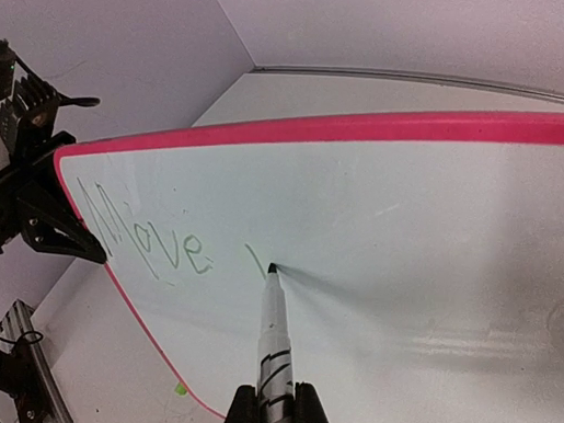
The camera depth at the surface at (470, 368) is 12 cm.
Measured point to point, the surface at (472, 20) and the white marker at (273, 339) are 53 cm apart.
From where the picture was taken, the white marker at (273, 339) is about 11 cm away.
The camera's distance to the surface at (147, 370) comes out to 42 cm.
Of the surface at (302, 402) and the surface at (472, 20), the shallower in depth is the surface at (302, 402).
Measured from the camera, the surface at (387, 87) is 57 cm away.
The estimated depth of the surface at (239, 246) from the camera is 15 cm.
Along the camera's viewing axis, the surface at (82, 202) is 22 cm out.
